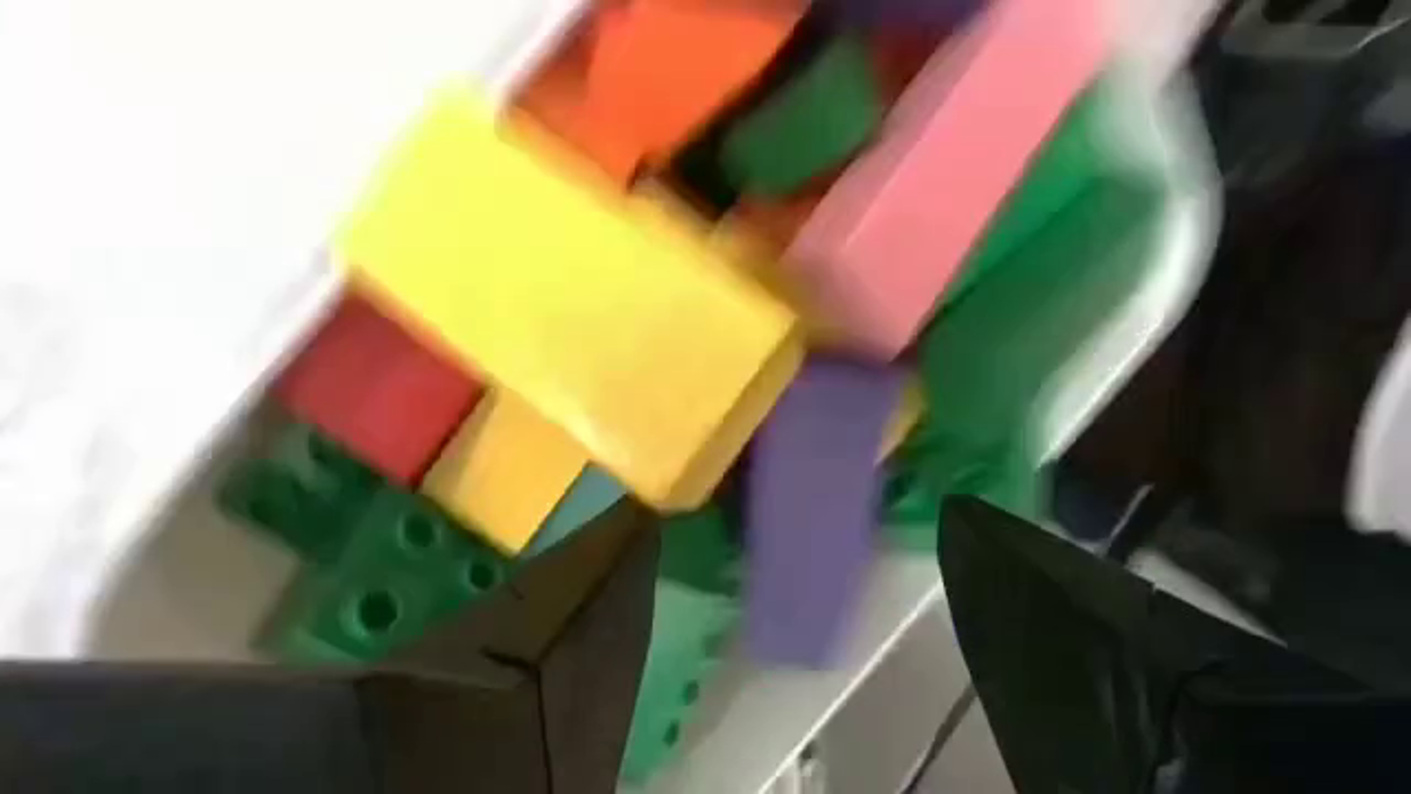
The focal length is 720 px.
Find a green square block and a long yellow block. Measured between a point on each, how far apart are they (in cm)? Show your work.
Green square block: pixel (805, 131), depth: about 11.0 cm
Long yellow block: pixel (576, 290), depth: about 9.3 cm
Offset across the image: about 4.2 cm
Depth offset = 11.0 - 9.3 = 1.7 cm
Straight-line distance = sqrt(offset across the image^2 + depth offset^2) = sqrt(4.2^2 + 1.7^2) = 4.5 cm
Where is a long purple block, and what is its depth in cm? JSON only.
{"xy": [810, 510], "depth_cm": 14.1}
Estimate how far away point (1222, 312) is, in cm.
69.5
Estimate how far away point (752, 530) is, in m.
0.14
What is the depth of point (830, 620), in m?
0.16
